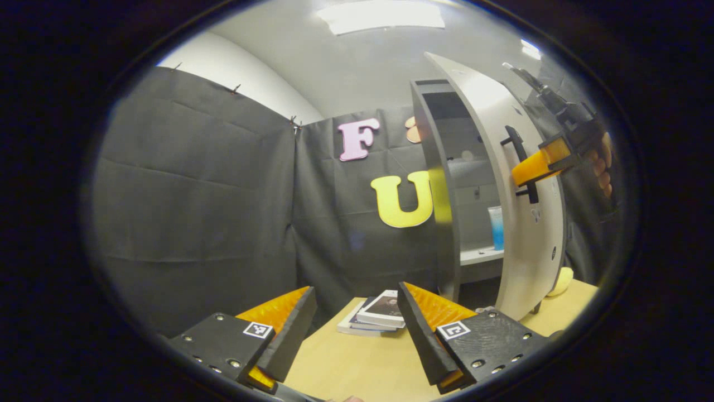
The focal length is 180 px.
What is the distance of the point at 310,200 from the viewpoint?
1161 mm

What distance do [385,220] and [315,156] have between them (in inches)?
28.53

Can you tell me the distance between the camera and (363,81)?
6.551 ft

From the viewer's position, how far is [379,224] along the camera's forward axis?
103.1cm

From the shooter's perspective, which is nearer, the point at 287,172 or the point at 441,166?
the point at 441,166

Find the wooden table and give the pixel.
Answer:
[346,362]

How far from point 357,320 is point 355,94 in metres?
3.001

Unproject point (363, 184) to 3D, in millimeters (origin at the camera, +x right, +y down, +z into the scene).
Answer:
(43, -139, 1106)

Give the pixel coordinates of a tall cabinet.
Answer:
(440,185)

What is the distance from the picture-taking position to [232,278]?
2.132ft

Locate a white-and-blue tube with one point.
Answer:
(495, 227)

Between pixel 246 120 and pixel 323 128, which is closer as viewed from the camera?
pixel 246 120

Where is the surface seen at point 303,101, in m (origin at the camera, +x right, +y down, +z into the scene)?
(-0.793, -1.751, 2.184)

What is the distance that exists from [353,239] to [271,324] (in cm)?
99.4

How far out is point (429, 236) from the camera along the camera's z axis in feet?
3.045

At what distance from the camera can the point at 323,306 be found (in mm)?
1031

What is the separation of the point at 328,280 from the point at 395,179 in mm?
836

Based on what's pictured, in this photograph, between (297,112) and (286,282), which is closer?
(286,282)

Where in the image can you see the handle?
(517, 144)

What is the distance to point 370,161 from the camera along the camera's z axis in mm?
1129

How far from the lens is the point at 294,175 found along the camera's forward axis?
1251mm
